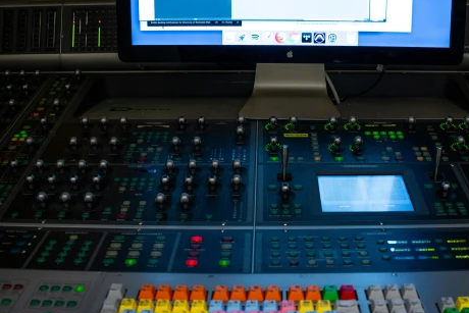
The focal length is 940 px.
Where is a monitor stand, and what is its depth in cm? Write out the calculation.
Position in the image: (290, 93)
Endpoints: (252, 93), (326, 93)
Apparent span = 326 − 252 = 74 px
True span ≈ 13.5 cm
Distance = focal length × true span / apparent span = 940 × 13.5 / 74 = 171.5 cm
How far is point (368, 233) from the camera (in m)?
1.363
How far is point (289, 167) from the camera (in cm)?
150.9
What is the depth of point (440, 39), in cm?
161.6
